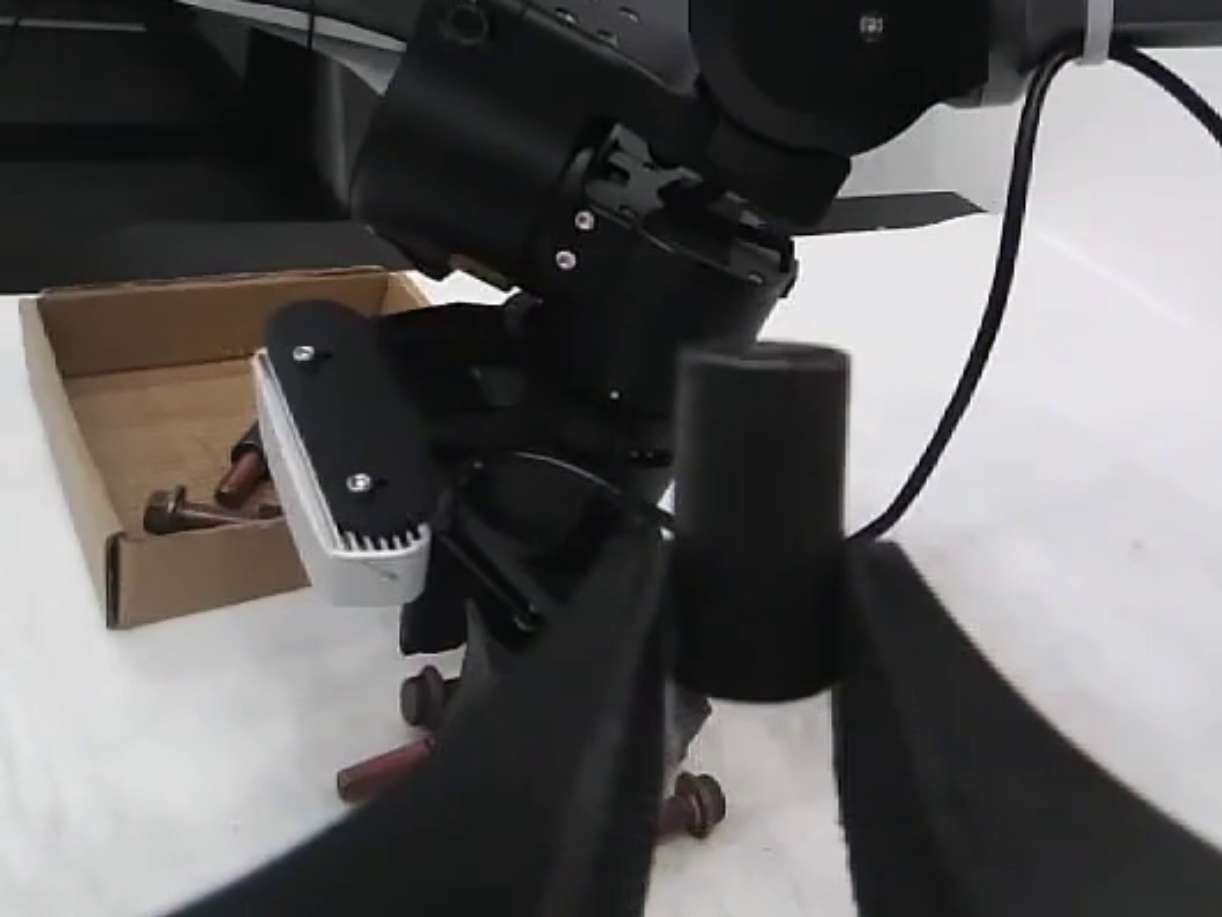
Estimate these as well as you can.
- Give an estimate of the overall length of the upright black sleeve. [inches]
- My estimate is 1.4 inches.
- Which is the closer of the two, the cardboard box or the upright black sleeve?
- The upright black sleeve sits closer.
- Grasp planning: width of the upright black sleeve in inches?
- My estimate is 0.7 inches.
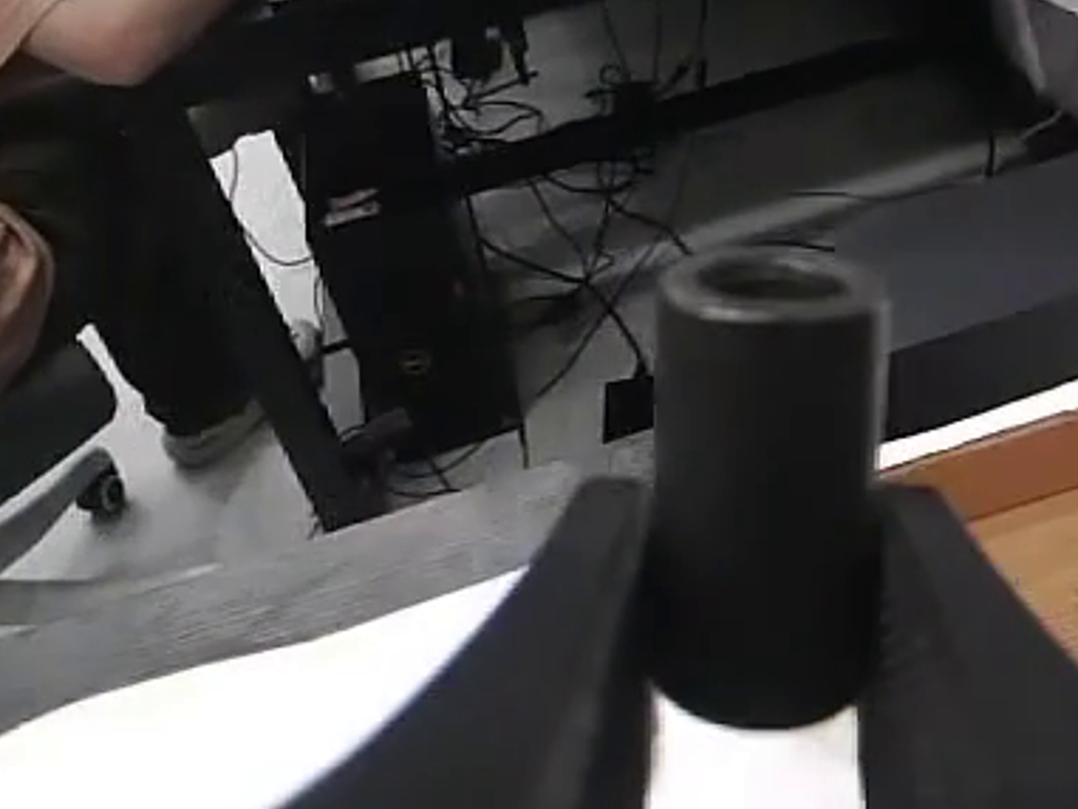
- Give an estimate of the overall length of the black sleeve. [inches]
- My estimate is 1.4 inches.
- Grasp planning: width of the black sleeve in inches?
- My estimate is 0.7 inches.
